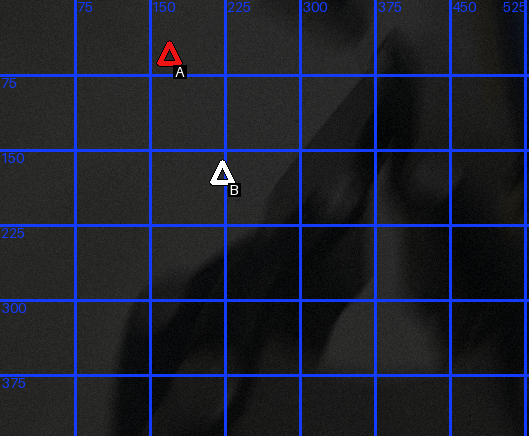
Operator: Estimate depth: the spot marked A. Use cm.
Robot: approx. 32.5cm
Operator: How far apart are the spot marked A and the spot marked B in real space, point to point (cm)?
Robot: approx. 9.4cm
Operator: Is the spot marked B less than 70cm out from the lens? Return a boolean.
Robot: true
